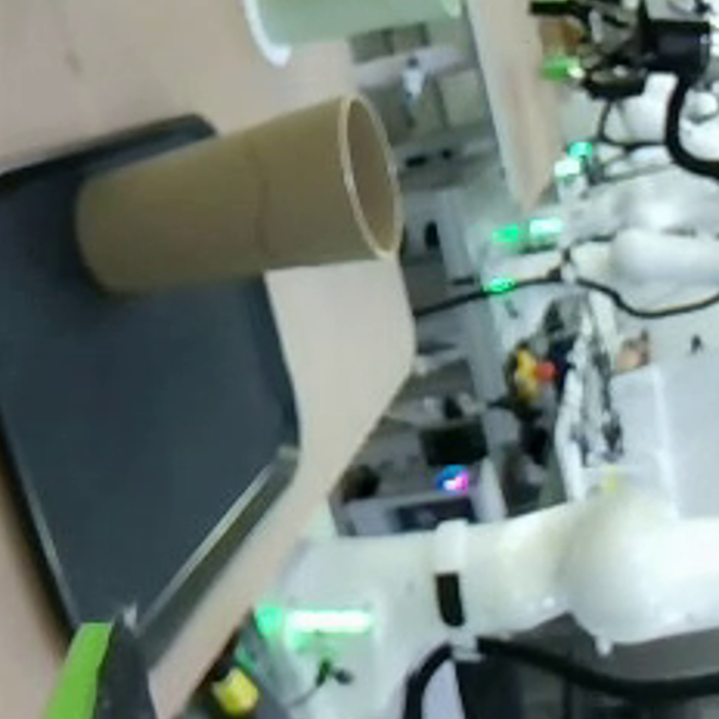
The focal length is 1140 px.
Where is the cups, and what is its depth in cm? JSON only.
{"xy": [240, 196], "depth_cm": 55.6}
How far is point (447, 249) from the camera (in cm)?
251.4
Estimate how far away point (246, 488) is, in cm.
73.4
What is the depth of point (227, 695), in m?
0.883
